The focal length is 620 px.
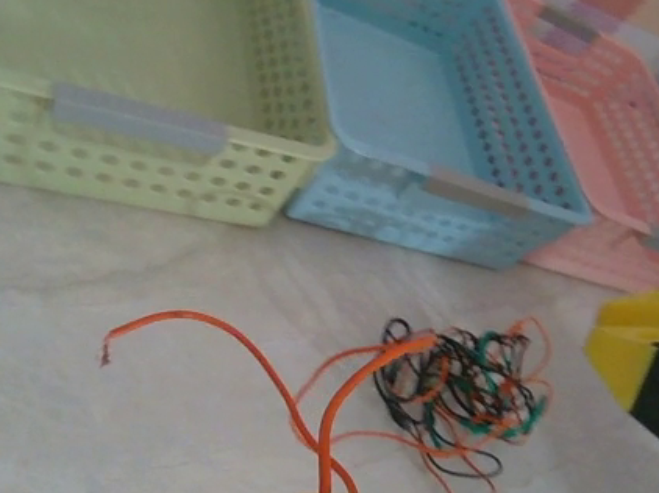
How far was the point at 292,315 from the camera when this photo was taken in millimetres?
362

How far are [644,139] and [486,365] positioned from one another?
39.6cm

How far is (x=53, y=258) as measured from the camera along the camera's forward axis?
1.023ft

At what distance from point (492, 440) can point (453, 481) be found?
0.152ft

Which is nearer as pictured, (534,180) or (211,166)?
(211,166)

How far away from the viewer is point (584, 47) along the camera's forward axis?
668mm

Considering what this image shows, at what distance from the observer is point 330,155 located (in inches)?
13.06

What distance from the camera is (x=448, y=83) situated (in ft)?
1.99

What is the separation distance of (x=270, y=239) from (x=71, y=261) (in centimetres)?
12.3

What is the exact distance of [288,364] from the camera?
0.34 metres

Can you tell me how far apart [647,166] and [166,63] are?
0.49 meters

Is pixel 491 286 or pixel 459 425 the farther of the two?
pixel 491 286

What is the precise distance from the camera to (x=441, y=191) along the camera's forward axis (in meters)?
0.37

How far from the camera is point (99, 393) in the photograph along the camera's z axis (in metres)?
0.28

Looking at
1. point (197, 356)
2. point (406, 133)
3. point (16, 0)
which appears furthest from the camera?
point (406, 133)

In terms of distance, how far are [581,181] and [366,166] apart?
0.596 feet

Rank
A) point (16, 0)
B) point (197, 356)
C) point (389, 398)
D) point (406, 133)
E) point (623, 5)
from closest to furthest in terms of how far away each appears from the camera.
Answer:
1. point (197, 356)
2. point (389, 398)
3. point (16, 0)
4. point (406, 133)
5. point (623, 5)

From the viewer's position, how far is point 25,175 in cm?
31.8

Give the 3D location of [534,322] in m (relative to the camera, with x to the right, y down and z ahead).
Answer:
(0.158, 0.059, 0.469)

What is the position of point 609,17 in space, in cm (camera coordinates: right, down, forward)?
(33.1, -26.9, 74.8)

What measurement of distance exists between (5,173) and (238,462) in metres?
0.19

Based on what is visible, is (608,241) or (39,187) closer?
(39,187)

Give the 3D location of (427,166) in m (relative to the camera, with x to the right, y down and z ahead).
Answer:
(0.057, -0.046, 0.365)
